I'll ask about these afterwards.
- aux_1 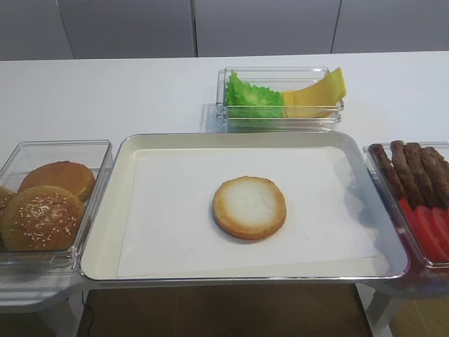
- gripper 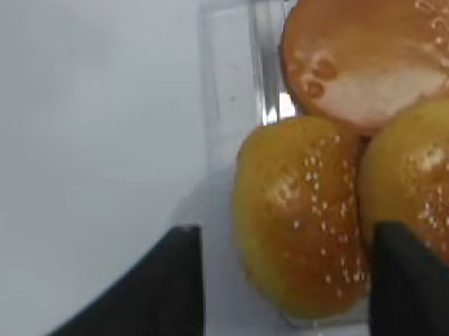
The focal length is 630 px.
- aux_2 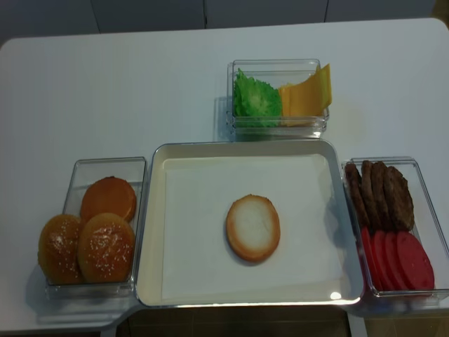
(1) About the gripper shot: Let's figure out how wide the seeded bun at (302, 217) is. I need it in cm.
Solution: The seeded bun at (302, 217): about 5.3cm.
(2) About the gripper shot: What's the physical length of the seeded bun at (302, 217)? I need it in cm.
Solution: Best guess, 8.4cm.
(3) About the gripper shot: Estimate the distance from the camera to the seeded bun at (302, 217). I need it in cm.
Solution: Depth: 25.1cm.
